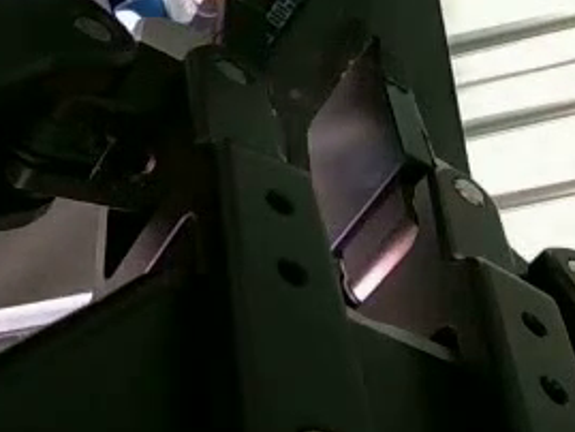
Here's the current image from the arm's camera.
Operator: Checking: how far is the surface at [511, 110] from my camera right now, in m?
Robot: 0.362 m
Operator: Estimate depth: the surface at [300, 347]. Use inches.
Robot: 3.0 in
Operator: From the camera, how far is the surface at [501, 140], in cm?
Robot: 37.0 cm
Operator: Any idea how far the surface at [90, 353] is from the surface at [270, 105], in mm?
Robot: 53 mm
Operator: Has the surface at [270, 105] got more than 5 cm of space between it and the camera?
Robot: Yes
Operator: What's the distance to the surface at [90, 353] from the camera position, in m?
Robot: 0.074 m
